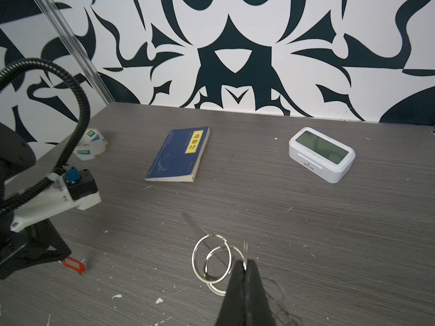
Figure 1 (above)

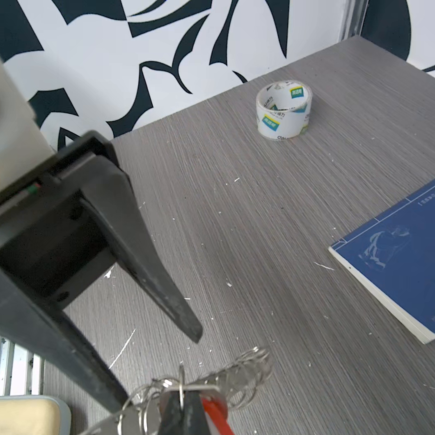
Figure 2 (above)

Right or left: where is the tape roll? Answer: Right
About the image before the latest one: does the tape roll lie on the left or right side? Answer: Left
